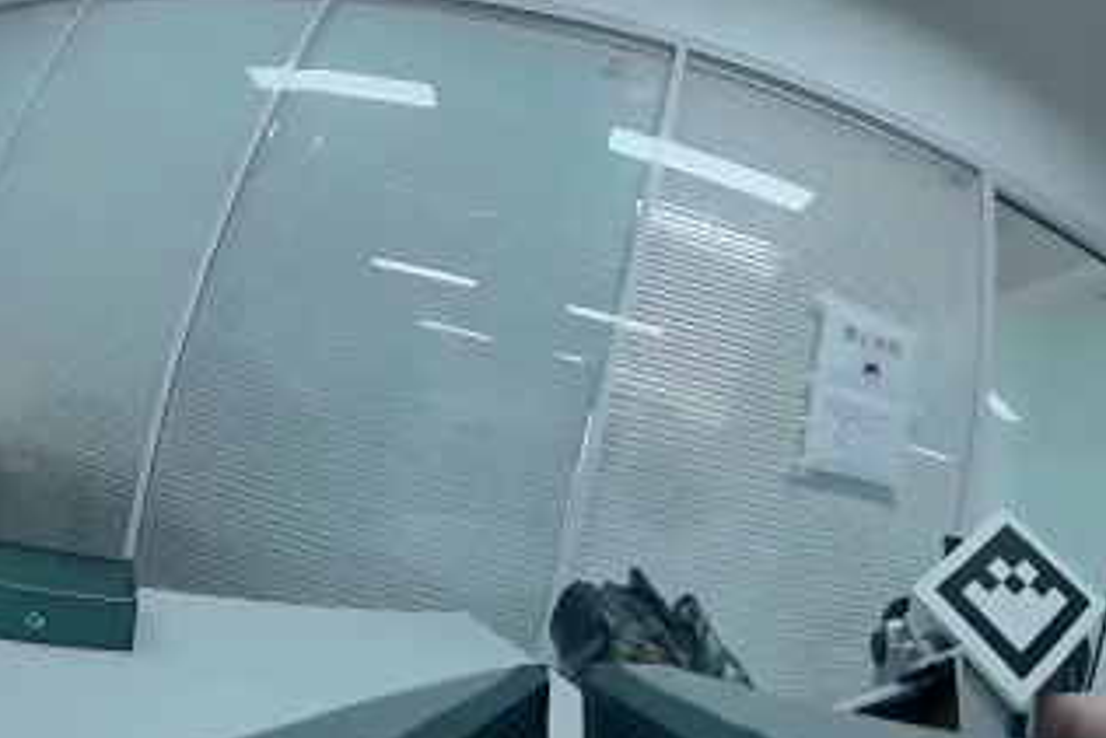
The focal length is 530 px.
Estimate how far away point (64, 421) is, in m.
1.137
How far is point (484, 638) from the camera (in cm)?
95.8
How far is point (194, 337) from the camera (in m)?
1.190
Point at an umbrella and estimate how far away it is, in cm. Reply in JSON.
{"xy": [645, 624], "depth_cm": 22.8}
